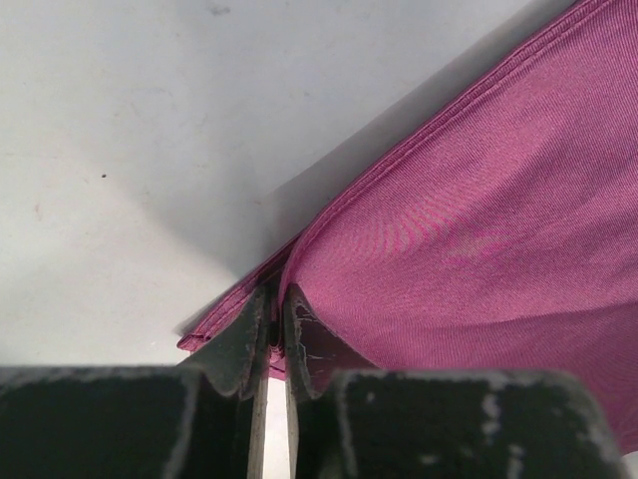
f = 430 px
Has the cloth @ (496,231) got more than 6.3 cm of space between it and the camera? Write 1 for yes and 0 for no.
1
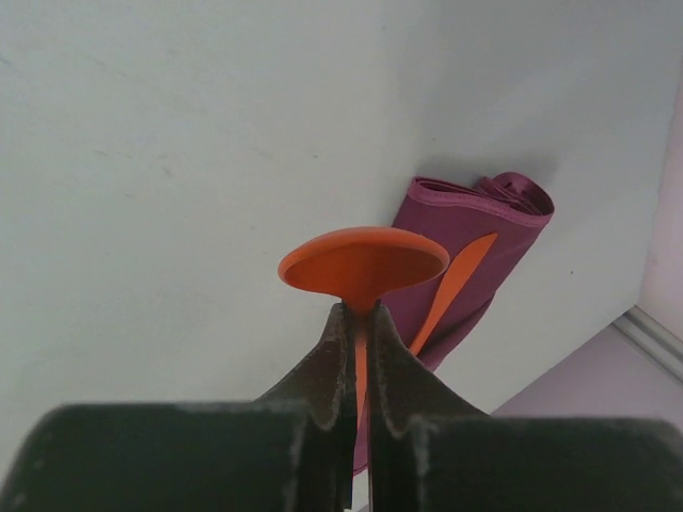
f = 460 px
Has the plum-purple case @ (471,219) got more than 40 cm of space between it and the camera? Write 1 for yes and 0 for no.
0
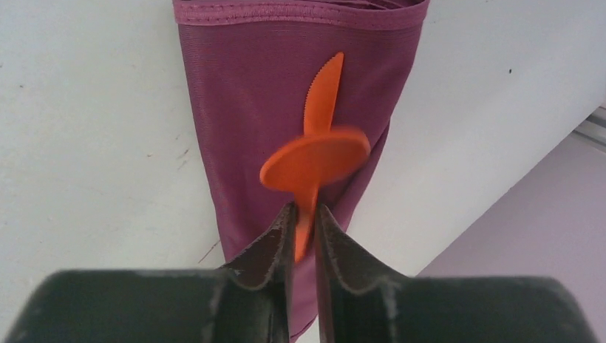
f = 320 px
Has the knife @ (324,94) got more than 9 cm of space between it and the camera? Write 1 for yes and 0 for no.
1
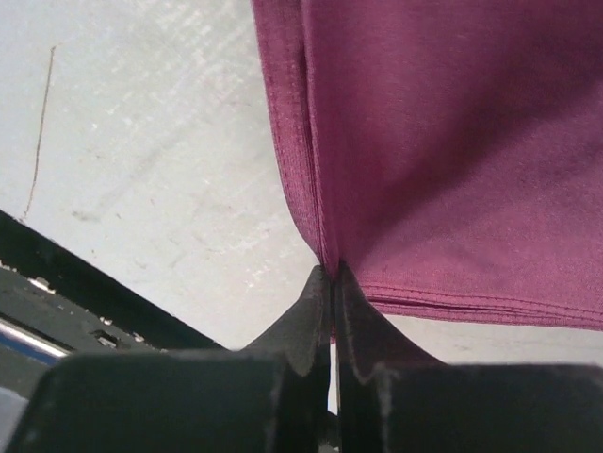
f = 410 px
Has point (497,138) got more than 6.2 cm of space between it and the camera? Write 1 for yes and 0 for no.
1
